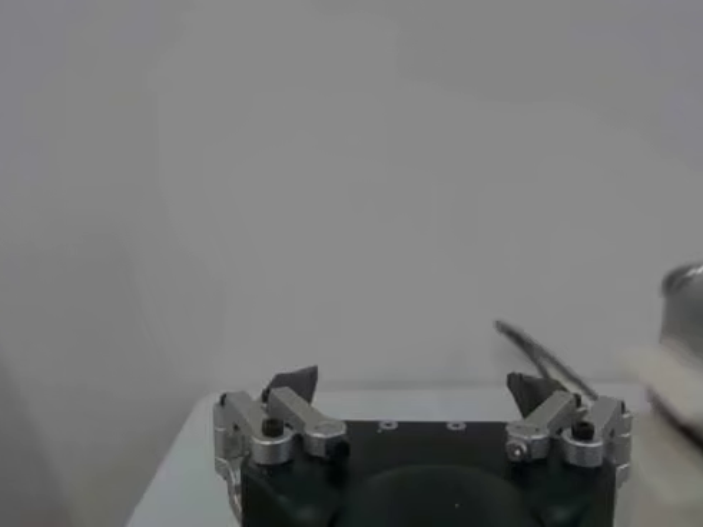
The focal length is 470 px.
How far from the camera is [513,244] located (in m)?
0.55

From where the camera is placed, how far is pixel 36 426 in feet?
1.94

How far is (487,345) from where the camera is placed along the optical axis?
589mm

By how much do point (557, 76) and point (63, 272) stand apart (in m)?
0.58

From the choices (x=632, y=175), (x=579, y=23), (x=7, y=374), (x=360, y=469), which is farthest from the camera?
(x=7, y=374)

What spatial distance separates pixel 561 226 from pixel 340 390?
0.33 metres

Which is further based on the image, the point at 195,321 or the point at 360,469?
the point at 195,321

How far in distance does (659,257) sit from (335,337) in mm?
405

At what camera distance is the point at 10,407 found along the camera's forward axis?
1.921 ft

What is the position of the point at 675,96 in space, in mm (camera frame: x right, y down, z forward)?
(350, -180, 479)

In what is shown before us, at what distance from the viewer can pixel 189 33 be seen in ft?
1.57

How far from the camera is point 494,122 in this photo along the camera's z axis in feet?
1.65

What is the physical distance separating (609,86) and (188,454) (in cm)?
57.8

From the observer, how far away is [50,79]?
491 millimetres

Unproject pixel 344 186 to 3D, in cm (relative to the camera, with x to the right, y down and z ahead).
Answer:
(-0.7, -8.5, 52.6)

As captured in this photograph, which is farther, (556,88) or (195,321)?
(195,321)

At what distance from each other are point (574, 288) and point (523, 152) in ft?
0.60

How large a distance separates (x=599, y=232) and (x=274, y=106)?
39.6 centimetres

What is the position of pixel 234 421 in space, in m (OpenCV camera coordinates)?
(-0.041, 0.056, 0.169)

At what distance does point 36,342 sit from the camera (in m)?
0.57

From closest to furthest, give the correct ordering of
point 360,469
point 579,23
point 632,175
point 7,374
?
point 360,469 → point 579,23 → point 632,175 → point 7,374

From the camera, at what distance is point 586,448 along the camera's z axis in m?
0.14

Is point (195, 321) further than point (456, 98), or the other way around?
point (195, 321)
